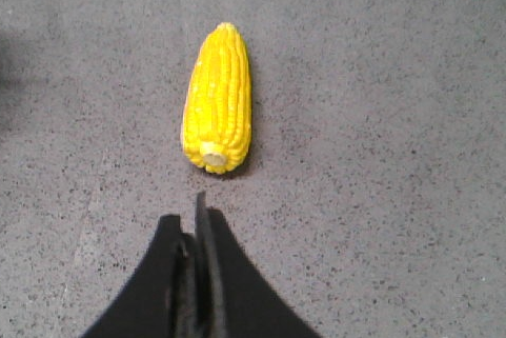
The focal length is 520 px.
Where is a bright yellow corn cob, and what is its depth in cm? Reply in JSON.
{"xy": [218, 107], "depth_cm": 37.8}
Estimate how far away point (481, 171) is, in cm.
37.5
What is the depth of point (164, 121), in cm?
43.8
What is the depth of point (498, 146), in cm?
39.1
